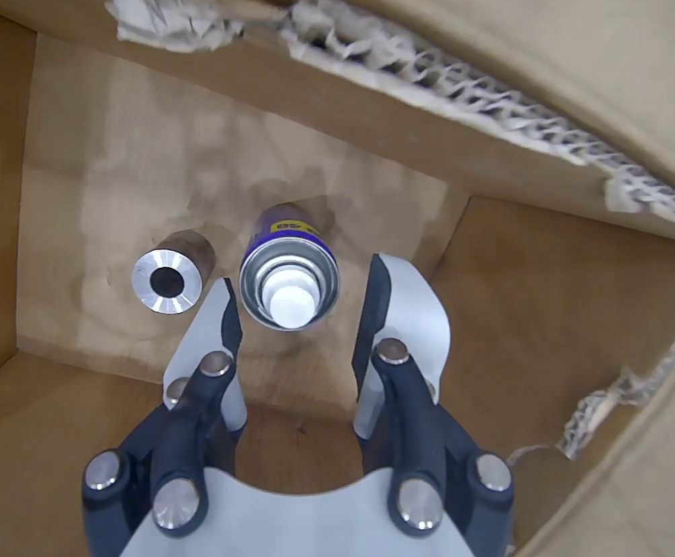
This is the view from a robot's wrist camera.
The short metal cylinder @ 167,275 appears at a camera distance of 7.0 inches.
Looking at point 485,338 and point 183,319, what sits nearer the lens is point 485,338.
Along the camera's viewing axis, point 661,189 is 3.3 inches out.
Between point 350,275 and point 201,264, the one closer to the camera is point 201,264.
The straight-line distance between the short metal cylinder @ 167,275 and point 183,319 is 2.8 inches.
